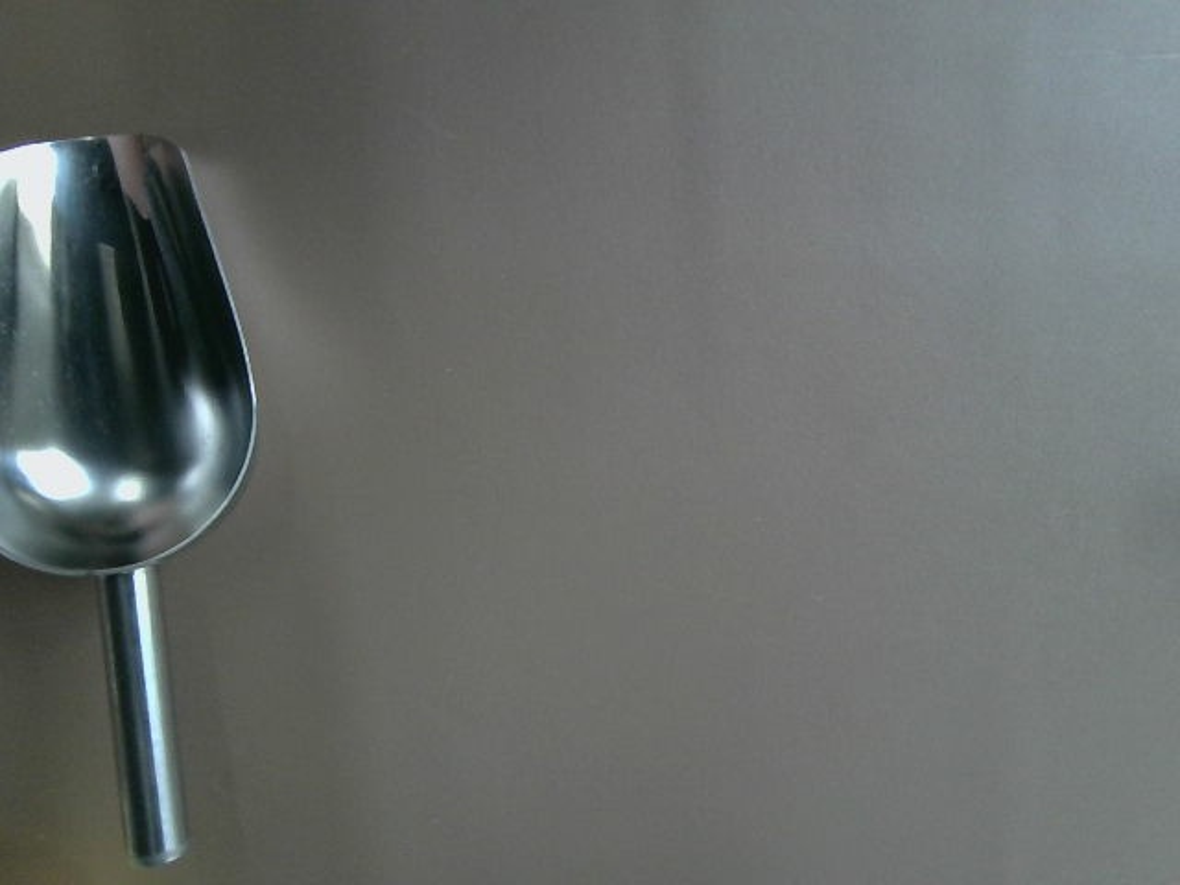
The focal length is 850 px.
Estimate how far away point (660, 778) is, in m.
0.339
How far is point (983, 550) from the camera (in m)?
0.342
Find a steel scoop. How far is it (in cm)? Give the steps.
Position in the image: (124, 369)
Opposite edges: (127, 137), (127, 832)
Size in the image = 832 − 137 = 695 px
Actual size ≈ 22.5 cm
Distance = focal length × actual size ÷ size in the image = 850 × 22.5 ÷ 695 = 27.5 cm
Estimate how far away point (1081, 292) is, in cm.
33.3
